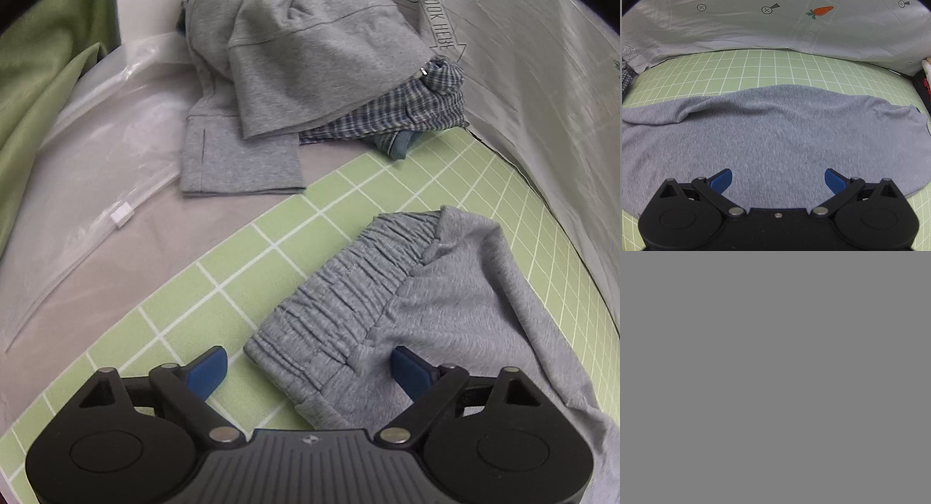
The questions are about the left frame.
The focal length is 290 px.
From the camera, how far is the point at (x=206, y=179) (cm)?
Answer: 18.8 cm.
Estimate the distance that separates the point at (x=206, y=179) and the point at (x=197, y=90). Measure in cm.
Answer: 13.4 cm.
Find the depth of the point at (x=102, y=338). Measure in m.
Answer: 0.137 m.
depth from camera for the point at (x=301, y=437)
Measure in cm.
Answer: 6.1 cm.
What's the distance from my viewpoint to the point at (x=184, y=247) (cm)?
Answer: 17.3 cm.
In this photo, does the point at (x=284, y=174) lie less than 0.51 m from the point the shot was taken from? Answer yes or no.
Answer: Yes.
